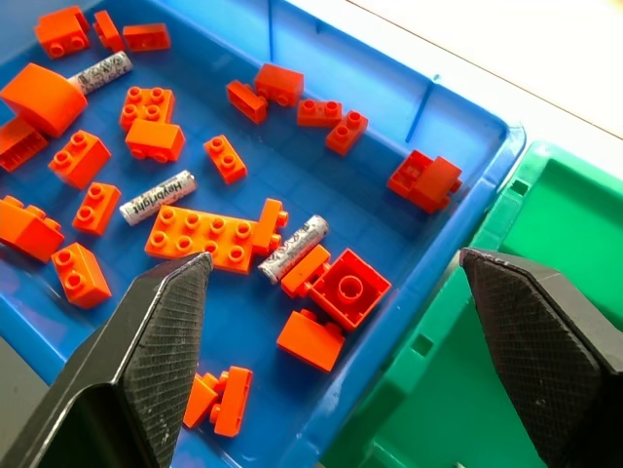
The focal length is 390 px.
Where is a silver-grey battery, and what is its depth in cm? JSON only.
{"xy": [282, 260], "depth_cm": 21.1}
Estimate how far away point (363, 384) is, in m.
0.143
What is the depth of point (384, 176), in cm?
24.8
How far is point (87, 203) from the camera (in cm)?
22.8
